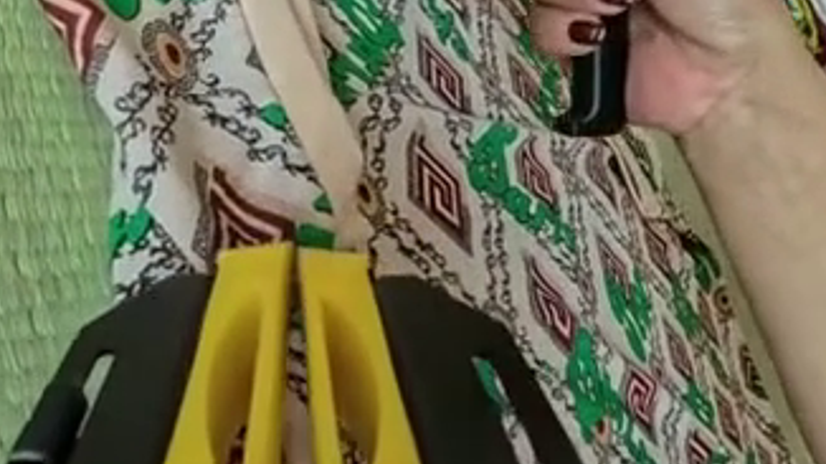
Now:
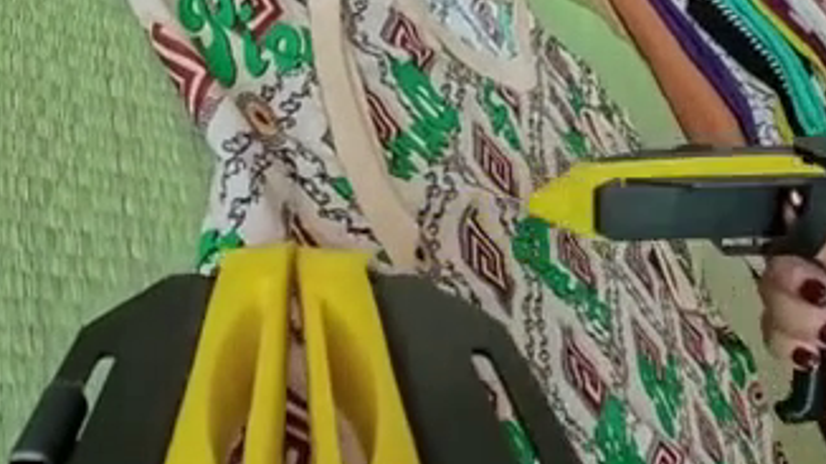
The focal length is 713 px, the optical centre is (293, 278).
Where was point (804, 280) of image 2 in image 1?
moved
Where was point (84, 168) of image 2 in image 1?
out of view
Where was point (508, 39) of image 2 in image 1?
out of view
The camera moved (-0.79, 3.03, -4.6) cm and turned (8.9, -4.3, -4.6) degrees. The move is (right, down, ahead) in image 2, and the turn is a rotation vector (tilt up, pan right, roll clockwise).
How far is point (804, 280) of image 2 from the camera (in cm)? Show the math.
Same point in image 1: it moved, so can't triangulate
Depth by eye ≈ 23.1 cm
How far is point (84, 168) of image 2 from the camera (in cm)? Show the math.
Same point in image 1: out of view, so can't triangulate
Depth by eye ≈ 24.3 cm
